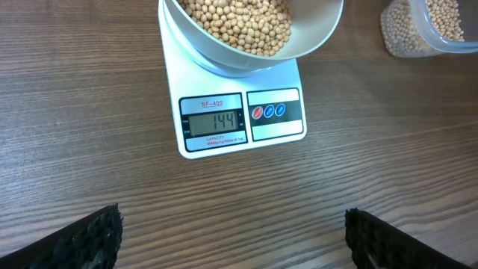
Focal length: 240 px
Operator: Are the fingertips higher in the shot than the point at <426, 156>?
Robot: No.
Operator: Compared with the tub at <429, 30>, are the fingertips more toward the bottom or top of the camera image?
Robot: Bottom.
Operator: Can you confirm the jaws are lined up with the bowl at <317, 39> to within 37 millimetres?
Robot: No.
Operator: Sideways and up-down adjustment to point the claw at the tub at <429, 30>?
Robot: Right: 238 millimetres, up: 58 millimetres.
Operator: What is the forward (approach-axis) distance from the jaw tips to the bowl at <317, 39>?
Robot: ~158 millimetres.
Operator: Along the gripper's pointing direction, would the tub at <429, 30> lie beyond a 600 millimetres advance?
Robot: No.
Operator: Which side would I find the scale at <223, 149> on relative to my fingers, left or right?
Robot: Left.
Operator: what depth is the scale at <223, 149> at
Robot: ~256 millimetres.
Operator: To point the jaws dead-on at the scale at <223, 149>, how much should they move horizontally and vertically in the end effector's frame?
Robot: Left: 17 millimetres, down: 55 millimetres.
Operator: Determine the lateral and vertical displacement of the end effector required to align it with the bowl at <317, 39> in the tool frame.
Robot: Right: 69 millimetres, up: 54 millimetres.
